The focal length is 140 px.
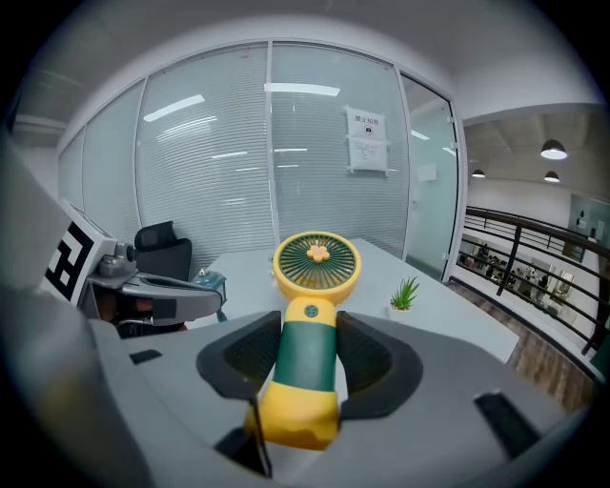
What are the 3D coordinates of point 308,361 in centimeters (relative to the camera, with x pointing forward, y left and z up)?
(8.0, 0.0, -7.9)

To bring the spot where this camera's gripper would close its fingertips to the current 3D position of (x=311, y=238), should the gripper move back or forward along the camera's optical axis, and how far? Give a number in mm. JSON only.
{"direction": "forward", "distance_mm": 35}

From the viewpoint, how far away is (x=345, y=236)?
3.445ft

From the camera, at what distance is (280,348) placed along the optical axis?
0.304 feet

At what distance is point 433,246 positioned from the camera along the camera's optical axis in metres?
1.552

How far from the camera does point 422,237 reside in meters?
1.685

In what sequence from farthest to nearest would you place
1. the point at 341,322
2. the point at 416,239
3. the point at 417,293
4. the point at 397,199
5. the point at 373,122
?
the point at 416,239 > the point at 397,199 > the point at 373,122 > the point at 417,293 > the point at 341,322

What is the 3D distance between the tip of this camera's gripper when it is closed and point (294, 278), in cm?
2.6

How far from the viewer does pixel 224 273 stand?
0.628 m

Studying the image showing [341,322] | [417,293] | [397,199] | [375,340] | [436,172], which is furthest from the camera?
[436,172]

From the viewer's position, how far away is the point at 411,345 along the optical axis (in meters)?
0.051

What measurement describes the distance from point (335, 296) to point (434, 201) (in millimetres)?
2054

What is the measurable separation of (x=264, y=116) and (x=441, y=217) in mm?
2040

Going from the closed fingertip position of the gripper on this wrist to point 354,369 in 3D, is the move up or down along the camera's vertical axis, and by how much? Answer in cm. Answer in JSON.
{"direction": "down", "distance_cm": 3.3}

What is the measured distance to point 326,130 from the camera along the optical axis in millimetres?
817

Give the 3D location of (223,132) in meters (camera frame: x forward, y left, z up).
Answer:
(0.704, 0.545, 0.702)

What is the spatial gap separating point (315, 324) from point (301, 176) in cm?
92.8

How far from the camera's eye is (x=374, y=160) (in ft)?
2.998

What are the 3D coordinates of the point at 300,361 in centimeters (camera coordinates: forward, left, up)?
(8.0, 0.6, -7.9)

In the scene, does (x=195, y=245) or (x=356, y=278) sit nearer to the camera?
(x=356, y=278)

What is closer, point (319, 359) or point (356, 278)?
point (319, 359)

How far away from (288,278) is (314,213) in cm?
87.9

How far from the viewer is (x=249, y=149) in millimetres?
768

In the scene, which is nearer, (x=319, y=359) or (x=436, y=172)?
(x=319, y=359)

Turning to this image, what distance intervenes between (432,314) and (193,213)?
4.239ft

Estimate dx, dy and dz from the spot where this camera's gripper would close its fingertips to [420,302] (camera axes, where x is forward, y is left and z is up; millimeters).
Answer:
(249, -348, -129)

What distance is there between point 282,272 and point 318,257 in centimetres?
3.4
